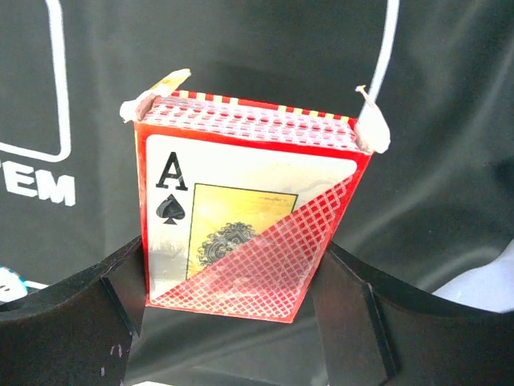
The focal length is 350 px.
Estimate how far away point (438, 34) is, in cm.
14.8
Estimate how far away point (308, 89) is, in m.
0.17
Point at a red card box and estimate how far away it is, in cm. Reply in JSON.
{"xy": [253, 285], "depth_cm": 12.5}
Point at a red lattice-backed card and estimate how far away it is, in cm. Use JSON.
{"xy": [253, 165], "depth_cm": 9.6}
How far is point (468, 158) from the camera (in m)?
0.17
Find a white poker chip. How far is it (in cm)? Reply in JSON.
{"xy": [0, 283], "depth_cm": 27.6}
